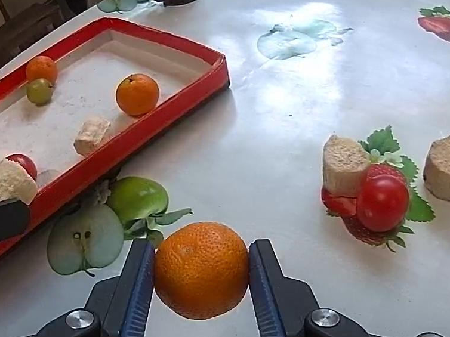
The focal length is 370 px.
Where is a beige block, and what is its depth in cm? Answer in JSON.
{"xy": [342, 164], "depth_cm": 19.8}
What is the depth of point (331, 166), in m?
0.200
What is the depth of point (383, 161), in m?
0.226
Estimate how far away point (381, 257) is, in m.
0.182
